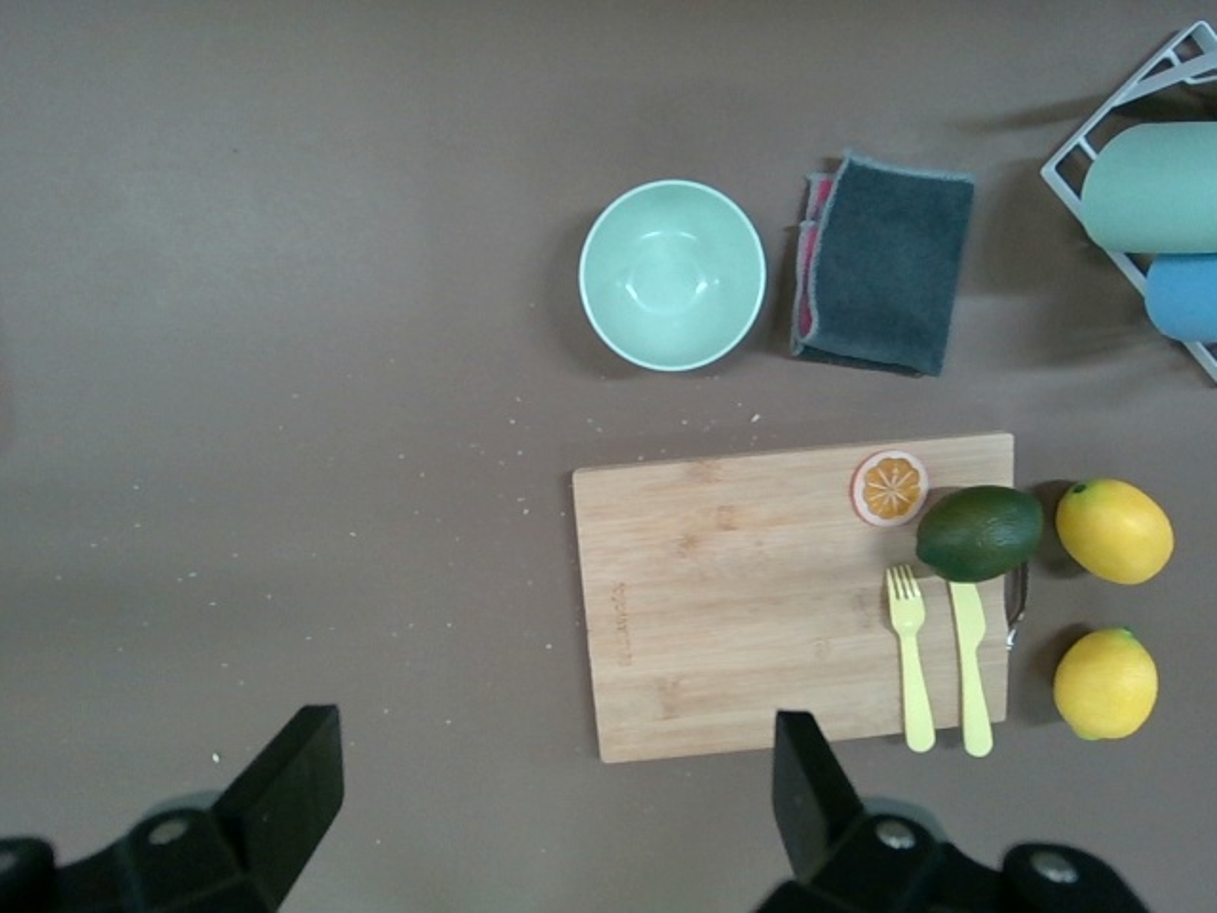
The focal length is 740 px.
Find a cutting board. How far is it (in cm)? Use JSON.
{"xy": [733, 569], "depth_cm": 55.5}
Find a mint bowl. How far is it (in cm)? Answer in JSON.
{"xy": [674, 255], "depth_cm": 50.8}
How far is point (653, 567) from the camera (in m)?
0.553
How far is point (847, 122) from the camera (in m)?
0.512
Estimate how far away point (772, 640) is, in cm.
56.8
